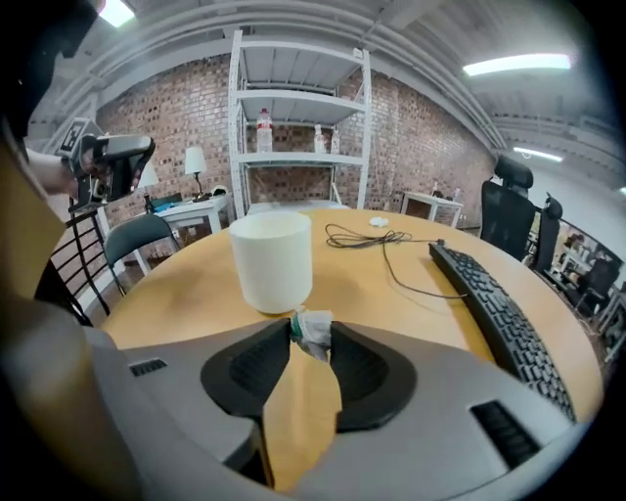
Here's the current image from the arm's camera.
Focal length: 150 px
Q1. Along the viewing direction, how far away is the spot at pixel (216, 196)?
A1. 1070 mm.

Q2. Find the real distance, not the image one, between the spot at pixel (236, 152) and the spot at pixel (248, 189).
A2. 693 mm.

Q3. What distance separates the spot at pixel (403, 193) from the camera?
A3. 1809 mm.

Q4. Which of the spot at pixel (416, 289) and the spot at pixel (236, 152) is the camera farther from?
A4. The spot at pixel (236, 152).

